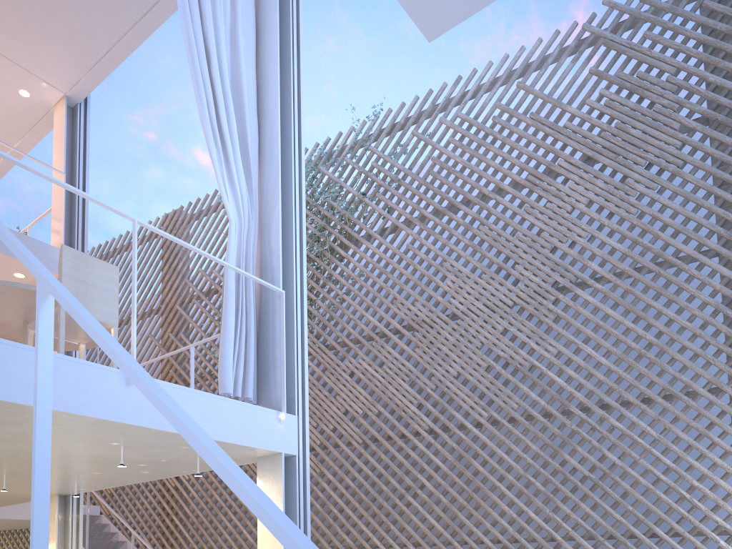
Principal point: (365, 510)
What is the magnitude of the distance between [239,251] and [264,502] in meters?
2.28

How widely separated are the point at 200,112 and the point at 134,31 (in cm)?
160

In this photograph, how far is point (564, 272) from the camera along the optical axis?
3.59 metres

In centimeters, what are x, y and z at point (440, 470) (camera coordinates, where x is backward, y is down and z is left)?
(-535, -37, -68)

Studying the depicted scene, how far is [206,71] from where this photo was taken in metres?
2.30

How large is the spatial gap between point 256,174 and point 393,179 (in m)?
2.15

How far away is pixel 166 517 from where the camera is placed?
17.3 ft

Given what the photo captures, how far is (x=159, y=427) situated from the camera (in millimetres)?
1899

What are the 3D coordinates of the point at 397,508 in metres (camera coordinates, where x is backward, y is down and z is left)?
(-5.62, -0.02, -0.30)

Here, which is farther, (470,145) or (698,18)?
(470,145)

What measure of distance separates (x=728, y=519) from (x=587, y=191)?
210 cm

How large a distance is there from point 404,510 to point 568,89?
2867 mm

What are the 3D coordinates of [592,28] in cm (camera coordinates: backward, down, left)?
(-360, -295, -138)

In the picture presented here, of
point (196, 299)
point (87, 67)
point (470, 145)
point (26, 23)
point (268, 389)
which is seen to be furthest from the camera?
point (196, 299)

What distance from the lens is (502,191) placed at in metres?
3.90

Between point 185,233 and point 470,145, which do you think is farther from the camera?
point 185,233

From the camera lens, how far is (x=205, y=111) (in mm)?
2283

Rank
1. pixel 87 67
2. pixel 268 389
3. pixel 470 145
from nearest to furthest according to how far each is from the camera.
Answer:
1. pixel 268 389
2. pixel 87 67
3. pixel 470 145

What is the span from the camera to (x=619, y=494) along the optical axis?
4411 millimetres

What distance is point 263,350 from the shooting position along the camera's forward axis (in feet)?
8.01

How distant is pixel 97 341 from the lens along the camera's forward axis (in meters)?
0.57

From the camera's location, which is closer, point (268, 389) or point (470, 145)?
point (268, 389)

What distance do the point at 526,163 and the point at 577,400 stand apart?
1727mm
